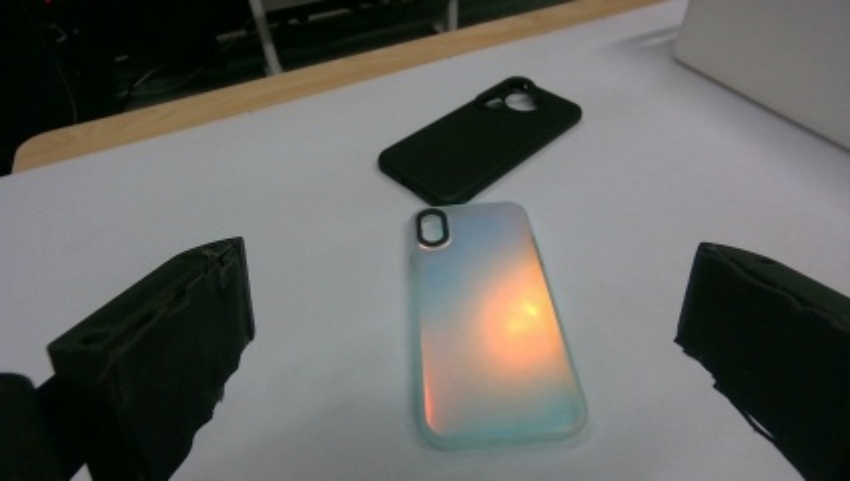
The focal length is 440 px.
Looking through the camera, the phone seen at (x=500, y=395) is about 205 mm away.
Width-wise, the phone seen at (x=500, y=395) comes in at 74 mm.
